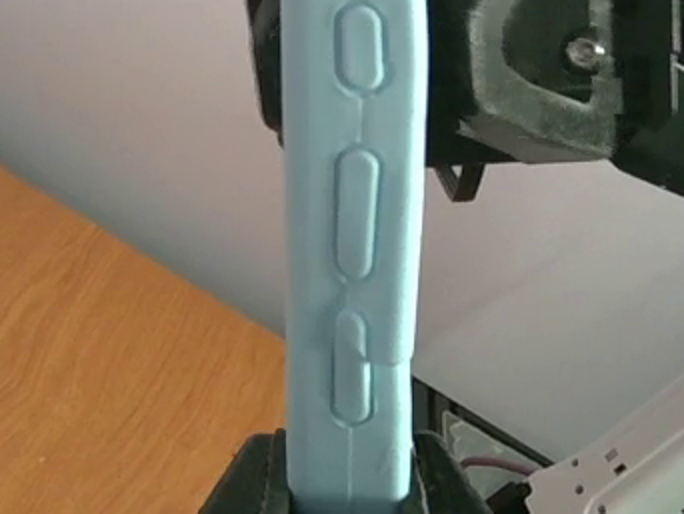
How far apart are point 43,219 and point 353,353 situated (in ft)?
2.260

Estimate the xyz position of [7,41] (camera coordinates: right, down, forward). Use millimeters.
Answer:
(-320, -206, 725)

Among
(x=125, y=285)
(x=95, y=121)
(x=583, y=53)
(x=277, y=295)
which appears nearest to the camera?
(x=583, y=53)

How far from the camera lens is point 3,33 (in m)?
0.721

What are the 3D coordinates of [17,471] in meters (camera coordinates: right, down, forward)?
(-0.207, 0.135, 0.503)

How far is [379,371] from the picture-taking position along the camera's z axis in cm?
7.1

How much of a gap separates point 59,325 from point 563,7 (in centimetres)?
54.0

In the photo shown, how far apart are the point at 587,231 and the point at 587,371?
167 mm

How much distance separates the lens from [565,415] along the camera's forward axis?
2.877ft

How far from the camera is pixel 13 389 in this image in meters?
0.547

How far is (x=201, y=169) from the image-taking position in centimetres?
76.9

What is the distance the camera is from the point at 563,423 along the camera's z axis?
0.882 m

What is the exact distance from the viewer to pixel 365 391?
2.83 inches

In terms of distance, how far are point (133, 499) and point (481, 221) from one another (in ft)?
1.360

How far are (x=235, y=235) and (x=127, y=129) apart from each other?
0.150 metres

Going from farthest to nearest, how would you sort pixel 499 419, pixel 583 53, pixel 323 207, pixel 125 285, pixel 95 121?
pixel 499 419
pixel 95 121
pixel 125 285
pixel 583 53
pixel 323 207

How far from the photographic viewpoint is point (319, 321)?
0.230 feet

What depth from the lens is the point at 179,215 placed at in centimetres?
79.3

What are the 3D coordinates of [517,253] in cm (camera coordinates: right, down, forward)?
(17.5, -0.5, 78.8)

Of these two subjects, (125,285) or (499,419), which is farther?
(499,419)

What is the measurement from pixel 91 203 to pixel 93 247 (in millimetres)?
93

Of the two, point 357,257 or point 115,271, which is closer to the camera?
point 357,257
